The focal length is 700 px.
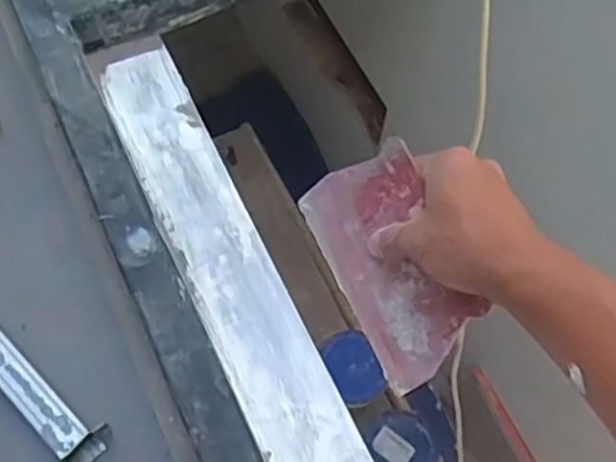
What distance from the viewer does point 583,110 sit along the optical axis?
1643 mm

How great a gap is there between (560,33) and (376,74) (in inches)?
52.62

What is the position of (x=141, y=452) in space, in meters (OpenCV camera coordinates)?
(-0.163, 0.217, 0.686)

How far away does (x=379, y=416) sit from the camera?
8.594ft

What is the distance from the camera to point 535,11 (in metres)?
1.631

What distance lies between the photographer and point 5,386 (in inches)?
26.48

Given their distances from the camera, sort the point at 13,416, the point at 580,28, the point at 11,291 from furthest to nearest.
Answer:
the point at 580,28 > the point at 11,291 > the point at 13,416

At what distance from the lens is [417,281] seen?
1.588ft

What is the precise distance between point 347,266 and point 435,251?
0.125 metres

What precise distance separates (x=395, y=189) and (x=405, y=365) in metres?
0.126

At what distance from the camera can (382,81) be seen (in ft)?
9.314

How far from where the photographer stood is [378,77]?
2.870 m

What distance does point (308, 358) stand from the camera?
0.529 m

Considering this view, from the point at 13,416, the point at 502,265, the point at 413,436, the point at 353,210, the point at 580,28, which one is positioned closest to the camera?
the point at 502,265

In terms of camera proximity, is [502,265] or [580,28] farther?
[580,28]

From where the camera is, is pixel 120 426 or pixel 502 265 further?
pixel 120 426

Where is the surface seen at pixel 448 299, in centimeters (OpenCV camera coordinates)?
(9.5, 4.6, 46.8)

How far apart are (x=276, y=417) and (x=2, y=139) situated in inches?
20.20

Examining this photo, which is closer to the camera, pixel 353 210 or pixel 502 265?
pixel 502 265

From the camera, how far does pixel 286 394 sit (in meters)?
0.519

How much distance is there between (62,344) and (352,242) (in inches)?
14.24

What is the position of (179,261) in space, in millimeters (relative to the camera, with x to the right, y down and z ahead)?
(-102, 24, 557)

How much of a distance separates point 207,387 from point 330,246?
14.7 cm
